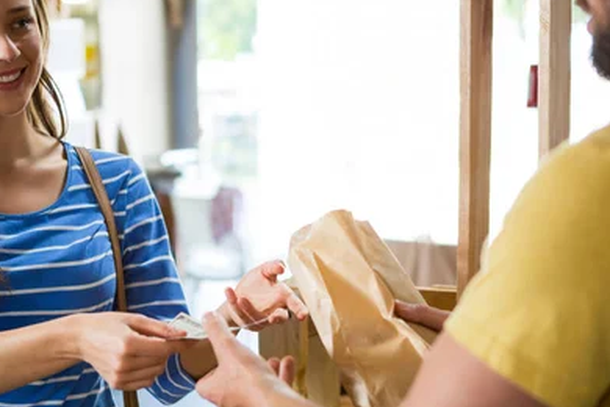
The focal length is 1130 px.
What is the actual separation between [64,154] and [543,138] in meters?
0.87

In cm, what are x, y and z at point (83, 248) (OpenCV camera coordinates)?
(-38, 8, 192)

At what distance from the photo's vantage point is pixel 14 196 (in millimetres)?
1935

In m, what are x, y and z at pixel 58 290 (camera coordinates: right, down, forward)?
(-0.41, 0.15, 1.88)

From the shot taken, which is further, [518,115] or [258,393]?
[518,115]

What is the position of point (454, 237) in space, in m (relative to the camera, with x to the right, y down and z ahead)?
(0.63, 0.14, 4.74)

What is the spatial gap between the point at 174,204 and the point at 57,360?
4.95 metres

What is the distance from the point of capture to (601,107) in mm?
3844

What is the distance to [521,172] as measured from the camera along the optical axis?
4366mm

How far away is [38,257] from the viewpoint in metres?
1.87

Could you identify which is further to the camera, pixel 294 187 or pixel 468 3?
pixel 294 187

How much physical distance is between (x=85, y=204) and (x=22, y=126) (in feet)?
0.63

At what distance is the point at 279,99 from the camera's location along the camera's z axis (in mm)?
5728

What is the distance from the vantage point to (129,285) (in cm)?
203

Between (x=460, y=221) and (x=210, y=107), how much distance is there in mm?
4543

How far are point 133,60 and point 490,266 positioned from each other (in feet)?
18.9

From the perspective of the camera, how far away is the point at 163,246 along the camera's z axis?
207 cm

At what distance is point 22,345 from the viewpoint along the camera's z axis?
1.64 metres

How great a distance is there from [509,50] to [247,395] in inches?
145

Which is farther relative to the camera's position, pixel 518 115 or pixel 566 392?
pixel 518 115

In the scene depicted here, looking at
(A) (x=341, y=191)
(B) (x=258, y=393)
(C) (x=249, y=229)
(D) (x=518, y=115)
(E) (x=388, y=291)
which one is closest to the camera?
(B) (x=258, y=393)

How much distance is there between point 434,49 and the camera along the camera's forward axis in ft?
16.1

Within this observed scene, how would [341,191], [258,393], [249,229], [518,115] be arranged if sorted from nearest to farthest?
1. [258,393]
2. [518,115]
3. [341,191]
4. [249,229]
